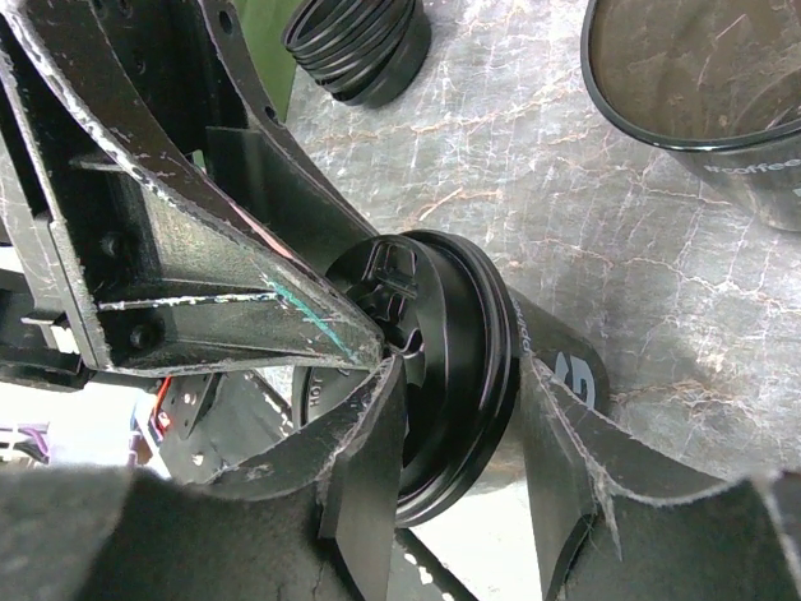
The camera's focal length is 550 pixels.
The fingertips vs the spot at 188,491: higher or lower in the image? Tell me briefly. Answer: In the image, the fingertips appear higher than the spot at 188,491.
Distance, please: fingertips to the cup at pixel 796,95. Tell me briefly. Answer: It measures 16.0 centimetres.
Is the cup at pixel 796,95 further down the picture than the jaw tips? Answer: No.
